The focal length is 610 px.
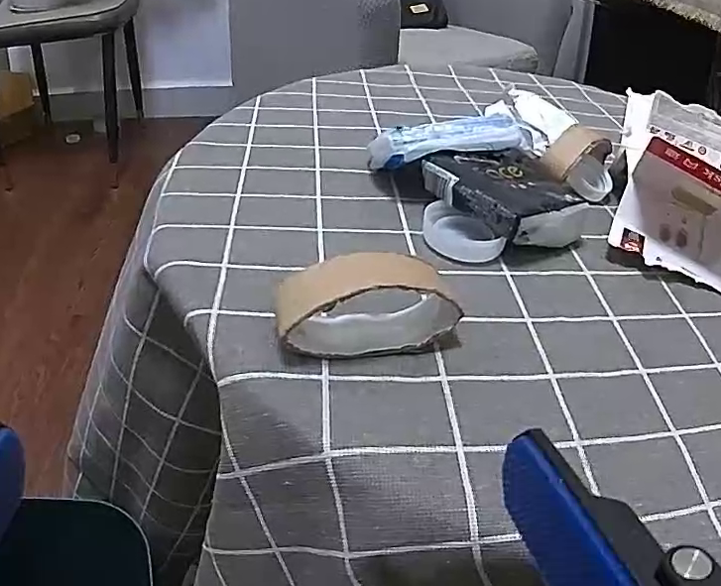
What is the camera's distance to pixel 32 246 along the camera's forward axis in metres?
1.143

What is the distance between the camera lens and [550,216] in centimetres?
26.4

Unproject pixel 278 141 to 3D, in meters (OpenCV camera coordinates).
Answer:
(-0.049, -0.093, 0.362)

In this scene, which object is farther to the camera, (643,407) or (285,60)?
(285,60)

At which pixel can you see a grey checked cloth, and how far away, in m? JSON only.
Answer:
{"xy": [612, 416], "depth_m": 0.197}

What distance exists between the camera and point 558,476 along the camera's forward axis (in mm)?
98

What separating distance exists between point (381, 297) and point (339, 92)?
25.3 centimetres

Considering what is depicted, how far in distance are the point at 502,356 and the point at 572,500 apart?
130 millimetres

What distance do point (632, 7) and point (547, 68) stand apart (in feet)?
1.318

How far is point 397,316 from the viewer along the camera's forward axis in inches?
8.57

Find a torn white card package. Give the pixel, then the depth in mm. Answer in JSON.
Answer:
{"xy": [696, 213], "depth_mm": 284}

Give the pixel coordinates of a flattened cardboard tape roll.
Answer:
(366, 304)

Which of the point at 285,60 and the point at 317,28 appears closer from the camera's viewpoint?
the point at 317,28

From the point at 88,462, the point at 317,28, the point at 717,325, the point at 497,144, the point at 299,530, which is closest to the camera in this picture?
the point at 299,530

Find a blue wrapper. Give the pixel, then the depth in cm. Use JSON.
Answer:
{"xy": [448, 144], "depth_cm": 29.5}

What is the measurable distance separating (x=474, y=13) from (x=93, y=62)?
3.652 ft

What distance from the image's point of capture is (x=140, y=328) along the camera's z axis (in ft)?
0.927

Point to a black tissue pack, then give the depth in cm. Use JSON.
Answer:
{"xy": [503, 188], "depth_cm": 27.6}

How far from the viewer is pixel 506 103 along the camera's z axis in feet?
1.115

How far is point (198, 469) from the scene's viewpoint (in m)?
0.329

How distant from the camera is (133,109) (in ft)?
5.546

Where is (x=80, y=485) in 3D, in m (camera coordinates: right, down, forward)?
(-0.215, 0.156, 0.427)
